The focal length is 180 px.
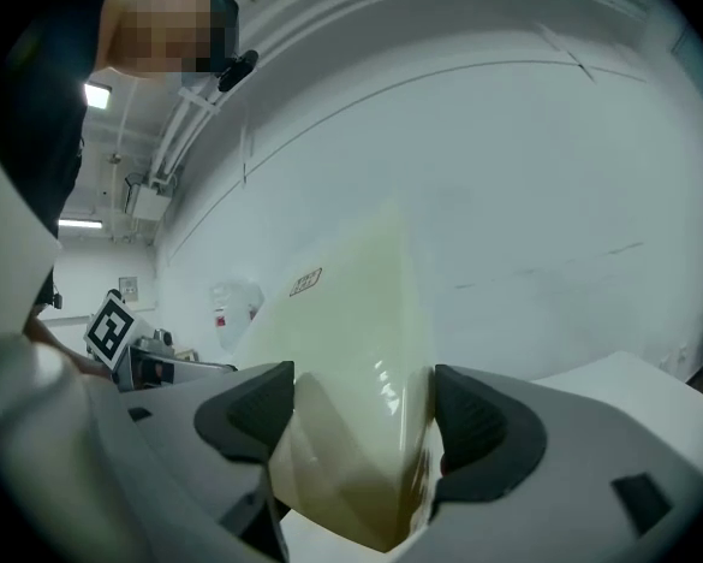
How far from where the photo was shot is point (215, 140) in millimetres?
1554

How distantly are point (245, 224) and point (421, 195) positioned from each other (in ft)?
3.883

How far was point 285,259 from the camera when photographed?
3.363ft

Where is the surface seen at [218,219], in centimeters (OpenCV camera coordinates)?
(-122.0, -55.0, 140.7)

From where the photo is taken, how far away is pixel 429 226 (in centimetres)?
67.4

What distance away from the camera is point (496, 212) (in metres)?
0.551

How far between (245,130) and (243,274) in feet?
4.311

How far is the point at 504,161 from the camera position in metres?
0.508

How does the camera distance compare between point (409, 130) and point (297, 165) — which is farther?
point (297, 165)

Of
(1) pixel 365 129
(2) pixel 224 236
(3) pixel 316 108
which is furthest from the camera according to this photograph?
(2) pixel 224 236

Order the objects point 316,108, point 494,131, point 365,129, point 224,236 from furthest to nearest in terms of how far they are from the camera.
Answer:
1. point 224,236
2. point 316,108
3. point 365,129
4. point 494,131

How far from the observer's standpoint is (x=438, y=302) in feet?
2.231

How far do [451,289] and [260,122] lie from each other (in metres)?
1.874

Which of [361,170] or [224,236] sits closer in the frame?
[361,170]

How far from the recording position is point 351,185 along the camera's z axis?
0.811m

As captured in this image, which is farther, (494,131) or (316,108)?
(316,108)

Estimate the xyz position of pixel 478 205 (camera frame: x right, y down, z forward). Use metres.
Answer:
(0.491, -0.293, 0.580)

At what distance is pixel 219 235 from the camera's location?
1.396 metres

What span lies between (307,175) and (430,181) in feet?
2.201

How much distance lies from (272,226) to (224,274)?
71.0cm

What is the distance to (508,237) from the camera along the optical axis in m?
0.540

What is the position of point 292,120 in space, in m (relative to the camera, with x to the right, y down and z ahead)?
(-0.420, -1.102, 0.977)

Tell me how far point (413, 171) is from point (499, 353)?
0.829 metres
